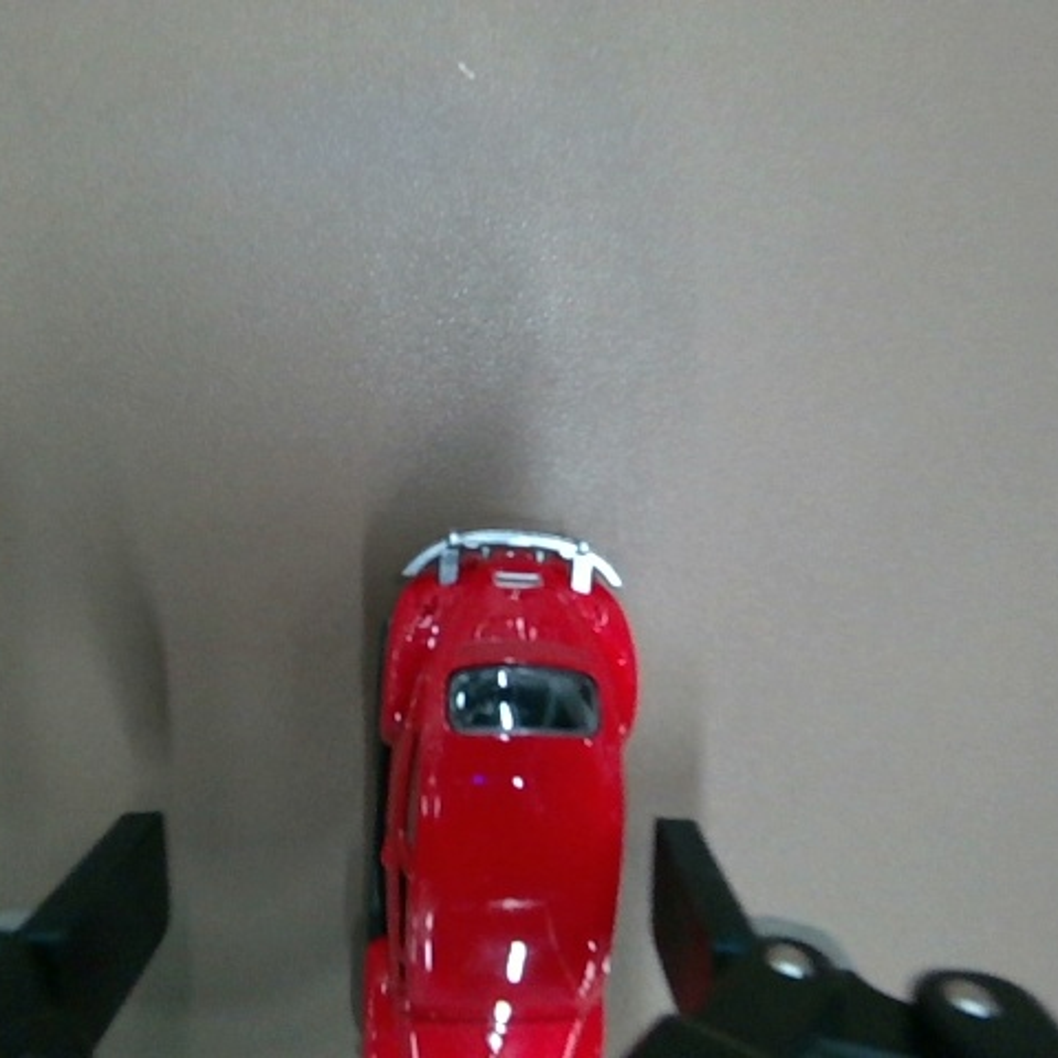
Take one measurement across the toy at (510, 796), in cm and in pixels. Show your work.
Physical size ≈ 4.0 cm
Opposite edges: (384, 790), (621, 803)
Size in the image = sqrt((621 - 384)^2 + (803 - 790)^2) = 237 px
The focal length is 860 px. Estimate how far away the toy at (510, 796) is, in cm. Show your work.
Depth = focal length * physical size / size in the image = 860 * 4.0 / 237 = 14.5 cm
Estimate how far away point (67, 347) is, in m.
0.152
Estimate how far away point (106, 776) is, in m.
0.161
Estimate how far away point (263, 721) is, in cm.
16.3
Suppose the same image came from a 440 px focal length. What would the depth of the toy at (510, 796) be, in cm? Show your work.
Depth = focal length * physical size / size in the image = 440 * 4.0 / 237 = 7.4 cm
